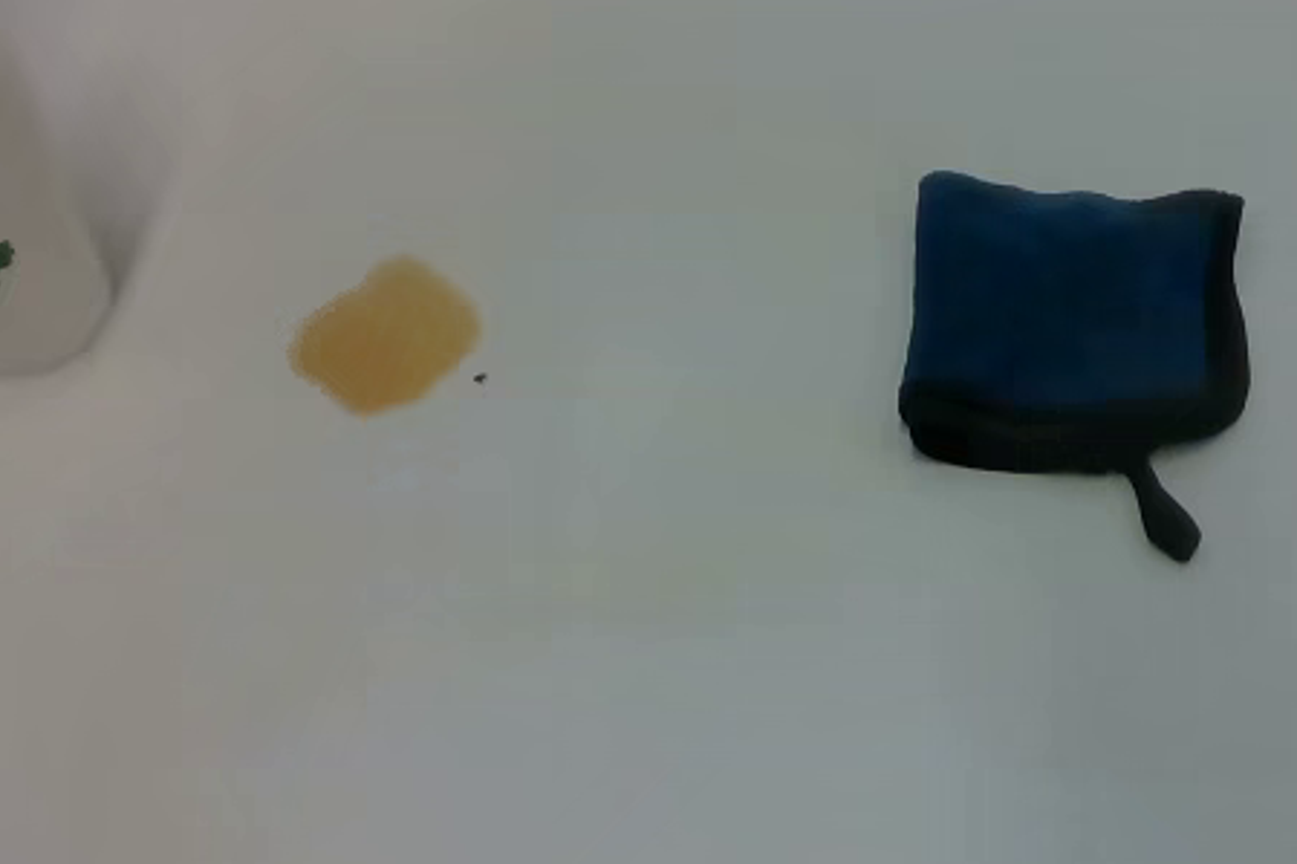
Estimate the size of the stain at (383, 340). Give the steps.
Physical size ≈ 5.8 cm
Opposite edges: (325, 391), (449, 283)
Apparent size = sqrt((449 - 325)^2 + (391 - 283)^2) = 164 px
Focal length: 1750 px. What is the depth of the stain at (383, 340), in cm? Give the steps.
Depth = focal length * physical size / apparent size = 1750 * 5.8 / 164 = 61.9 cm
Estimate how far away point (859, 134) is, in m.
0.651
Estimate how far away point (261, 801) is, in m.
0.509
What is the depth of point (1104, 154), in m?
0.640
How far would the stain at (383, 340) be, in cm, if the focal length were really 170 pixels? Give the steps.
Depth = focal length * physical size / apparent size = 170 * 5.8 / 164 = 6.0 cm
